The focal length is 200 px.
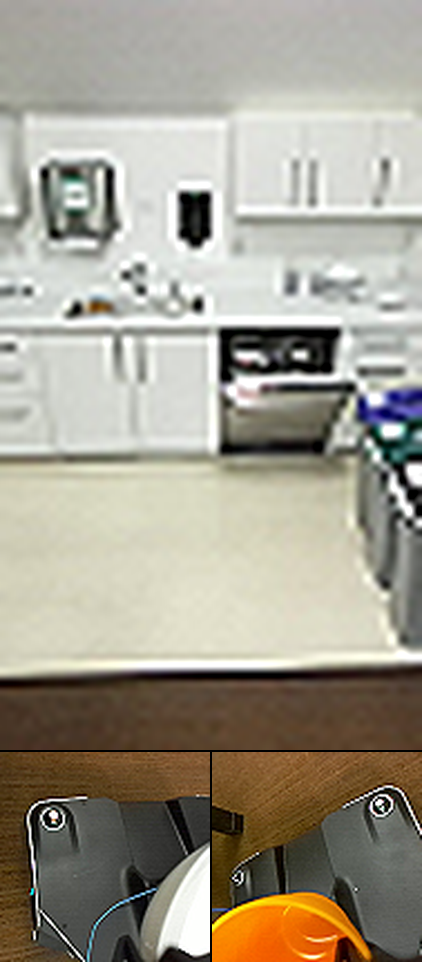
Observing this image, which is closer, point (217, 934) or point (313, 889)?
point (217, 934)

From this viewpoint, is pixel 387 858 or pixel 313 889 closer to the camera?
pixel 387 858

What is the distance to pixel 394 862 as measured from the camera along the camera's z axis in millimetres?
445

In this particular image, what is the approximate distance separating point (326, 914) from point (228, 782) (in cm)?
114.9

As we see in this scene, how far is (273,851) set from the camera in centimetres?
68.6

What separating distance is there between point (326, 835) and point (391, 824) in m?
0.178

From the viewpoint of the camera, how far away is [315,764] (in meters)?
0.848

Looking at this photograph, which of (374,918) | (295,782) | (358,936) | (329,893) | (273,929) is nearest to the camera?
(358,936)

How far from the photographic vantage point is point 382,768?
0.683 m

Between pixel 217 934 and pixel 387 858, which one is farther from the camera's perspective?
pixel 387 858

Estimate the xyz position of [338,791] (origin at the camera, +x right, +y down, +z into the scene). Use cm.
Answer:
(8.2, -25.3, 77.1)

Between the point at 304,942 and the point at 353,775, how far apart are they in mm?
718

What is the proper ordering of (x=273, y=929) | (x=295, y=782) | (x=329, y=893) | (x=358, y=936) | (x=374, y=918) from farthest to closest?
(x=295, y=782) > (x=329, y=893) > (x=374, y=918) > (x=273, y=929) > (x=358, y=936)

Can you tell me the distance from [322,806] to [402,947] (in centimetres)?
56.2

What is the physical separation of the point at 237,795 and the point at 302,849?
0.581 m

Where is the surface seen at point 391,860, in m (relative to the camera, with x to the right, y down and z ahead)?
(0.168, 0.008, 0.448)

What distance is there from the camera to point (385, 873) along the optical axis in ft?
1.474

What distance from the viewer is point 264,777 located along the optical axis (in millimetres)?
963

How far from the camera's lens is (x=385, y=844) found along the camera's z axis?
18.29 inches

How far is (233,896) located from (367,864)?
1.690 ft

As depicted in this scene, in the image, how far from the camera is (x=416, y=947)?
1.272 feet

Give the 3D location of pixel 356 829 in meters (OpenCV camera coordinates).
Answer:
(0.101, -0.072, 0.517)

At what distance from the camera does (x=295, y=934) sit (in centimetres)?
16.0
